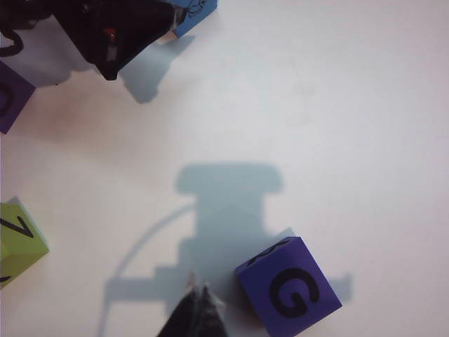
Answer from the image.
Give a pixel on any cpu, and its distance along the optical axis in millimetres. I can't find the cpu in this picture.
Can you tell me the distance from the gripper's fingers to the landmark lime block? Measure in millimetres. 203 millimetres.
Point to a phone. This photo doesn't show any phone.
Estimate the distance from the fingertips to the purple block @ (x=289, y=286). Measure in millimetres. 131 millimetres.
